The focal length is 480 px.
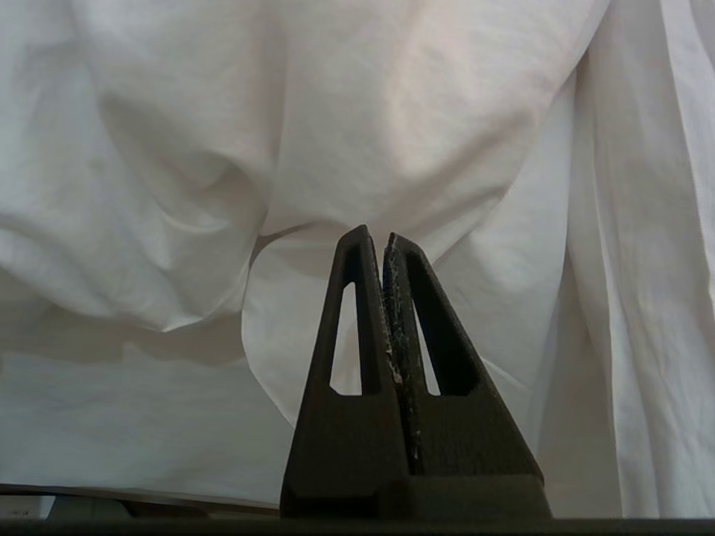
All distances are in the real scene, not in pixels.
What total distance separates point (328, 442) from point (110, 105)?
115 millimetres

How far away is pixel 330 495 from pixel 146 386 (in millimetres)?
259

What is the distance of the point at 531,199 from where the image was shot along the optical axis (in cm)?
19.0

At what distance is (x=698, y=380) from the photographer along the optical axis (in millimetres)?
133

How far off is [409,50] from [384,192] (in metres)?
0.040

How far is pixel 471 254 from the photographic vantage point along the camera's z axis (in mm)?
184

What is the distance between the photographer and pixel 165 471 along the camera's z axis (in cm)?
33.0

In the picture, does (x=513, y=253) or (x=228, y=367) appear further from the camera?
(x=228, y=367)

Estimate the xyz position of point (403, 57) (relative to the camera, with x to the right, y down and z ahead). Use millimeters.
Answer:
(13, -58, 130)

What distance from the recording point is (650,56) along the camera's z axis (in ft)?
0.516

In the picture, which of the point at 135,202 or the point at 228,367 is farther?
the point at 228,367

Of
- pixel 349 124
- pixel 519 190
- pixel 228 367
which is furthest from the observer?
pixel 228 367

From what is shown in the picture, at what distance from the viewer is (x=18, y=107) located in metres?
0.163

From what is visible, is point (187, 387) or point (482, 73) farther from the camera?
point (187, 387)

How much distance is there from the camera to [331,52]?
0.123 meters

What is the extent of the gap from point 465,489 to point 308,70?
4.19 inches

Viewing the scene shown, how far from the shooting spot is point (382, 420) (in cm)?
7.7

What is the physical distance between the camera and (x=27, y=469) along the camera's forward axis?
0.345 m

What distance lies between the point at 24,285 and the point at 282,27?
14.7 centimetres

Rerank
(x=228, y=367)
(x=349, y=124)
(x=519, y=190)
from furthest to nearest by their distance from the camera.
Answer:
1. (x=228, y=367)
2. (x=519, y=190)
3. (x=349, y=124)

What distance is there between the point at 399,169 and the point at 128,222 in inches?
3.89

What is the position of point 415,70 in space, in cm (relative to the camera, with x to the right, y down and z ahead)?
(1.7, -5.6, 13.5)

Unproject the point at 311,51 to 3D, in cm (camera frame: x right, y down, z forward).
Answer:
(-1.2, -5.6, 12.3)
